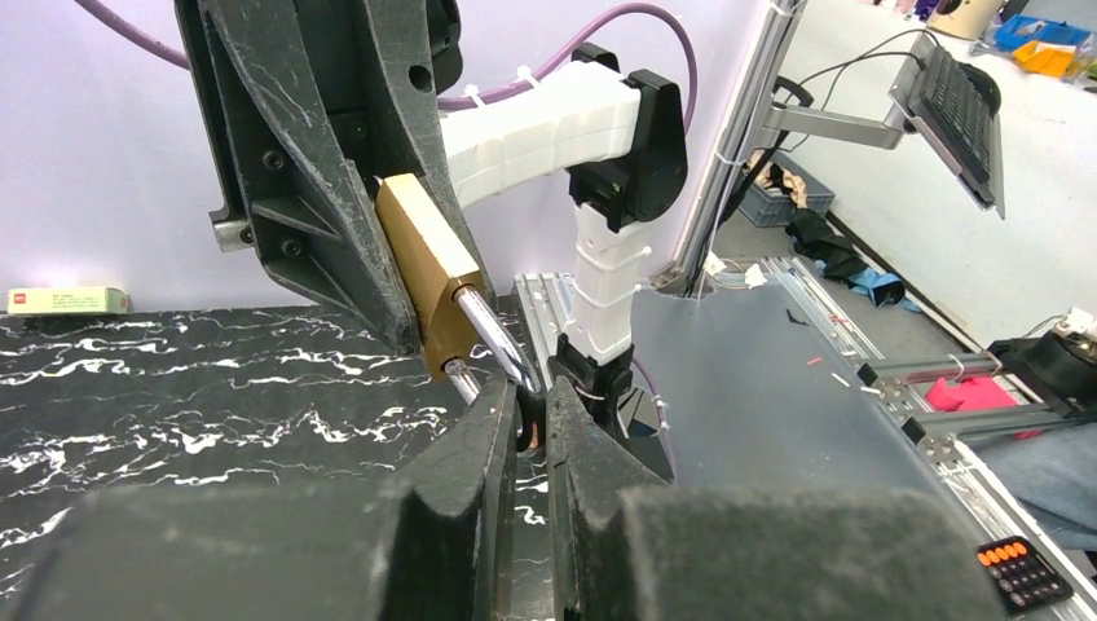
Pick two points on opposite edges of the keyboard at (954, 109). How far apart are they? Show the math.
True size ≈ 13.1 cm
Opposite edges: (922, 70), (992, 155)
Size in pixels = √((992 − 922)² + (155 − 70)²) = 110 px
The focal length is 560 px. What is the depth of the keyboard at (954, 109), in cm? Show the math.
Depth = focal length × true size / size in pixels = 560 × 13.1 / 110 = 66.7 cm
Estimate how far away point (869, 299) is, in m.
2.369
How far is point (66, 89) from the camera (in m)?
0.614
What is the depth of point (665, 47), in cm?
72.6
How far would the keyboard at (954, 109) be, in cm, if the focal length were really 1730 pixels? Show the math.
Depth = focal length × true size / size in pixels = 1730 × 13.1 / 110 = 206.0 cm
